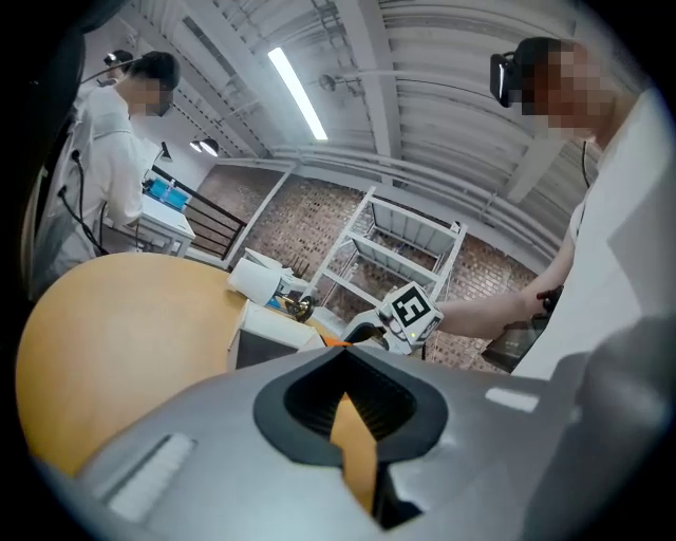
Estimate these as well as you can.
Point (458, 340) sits 1.392 m from the camera.
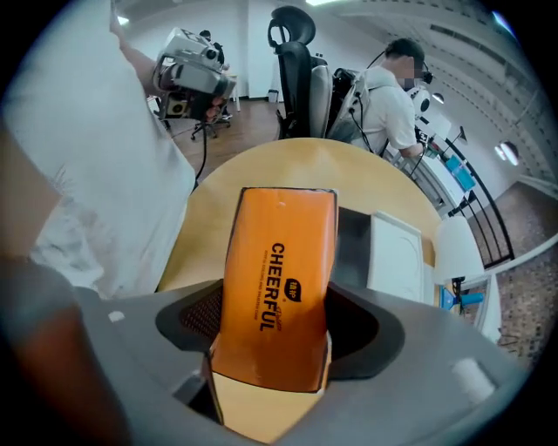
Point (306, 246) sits 0.066 m from the camera.
